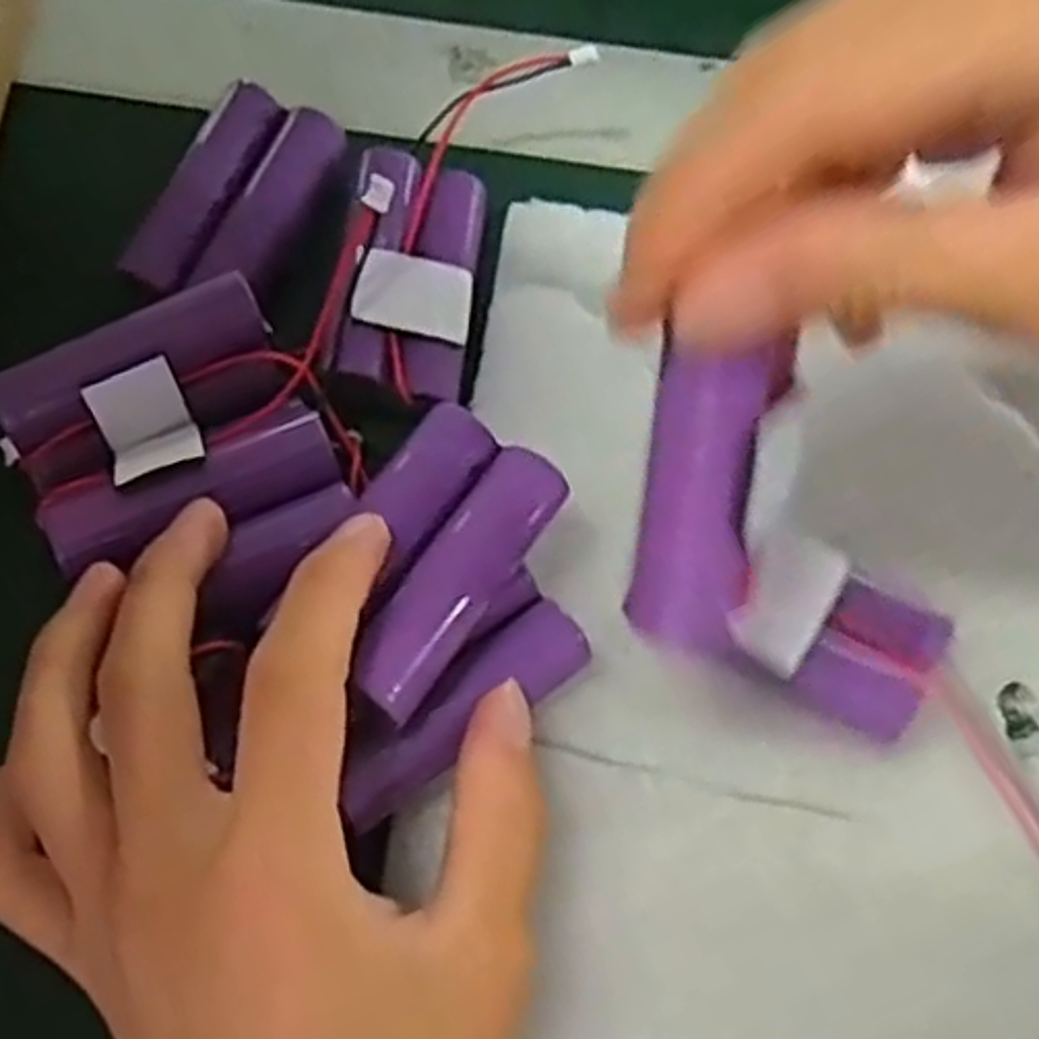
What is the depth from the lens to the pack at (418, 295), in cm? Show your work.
Edge pixels: (444, 169), (406, 402)
True size parallel to the image plane ≈ 6.0 cm
Apparent size = √((444 - 406)² + (402 - 169)²) = 236 px
Focal length ≈ 1200 px
Depth = focal length · true size / apparent size = 1200 · 6.0 / 236 = 30.5 cm
